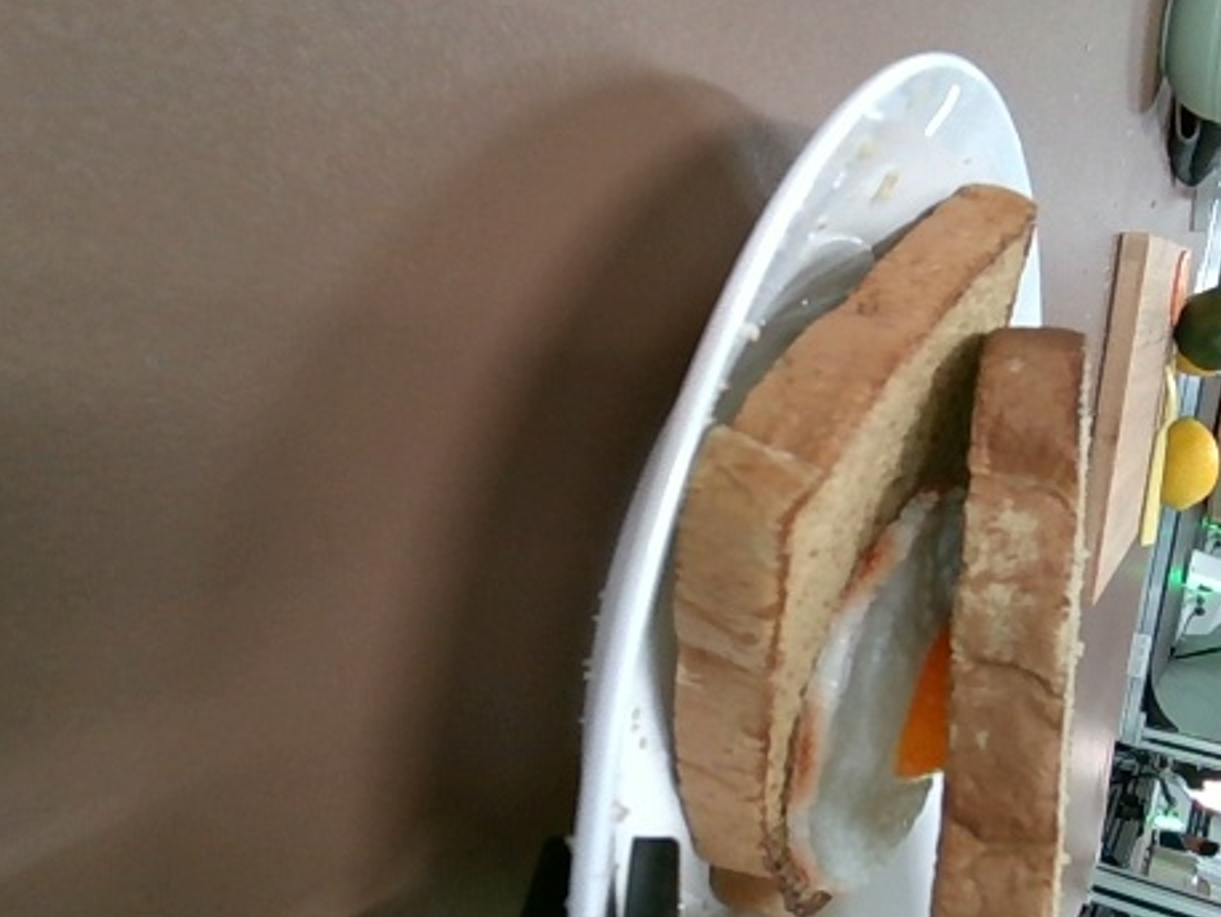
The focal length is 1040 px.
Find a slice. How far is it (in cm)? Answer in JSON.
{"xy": [1022, 569], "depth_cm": 16.8}
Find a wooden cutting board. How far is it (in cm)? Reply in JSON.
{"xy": [1153, 267], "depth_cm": 66.3}
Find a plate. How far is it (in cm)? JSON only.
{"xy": [921, 134], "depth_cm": 18.5}
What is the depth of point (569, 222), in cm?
14.7
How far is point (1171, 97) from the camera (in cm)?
71.9
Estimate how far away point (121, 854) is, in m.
0.101
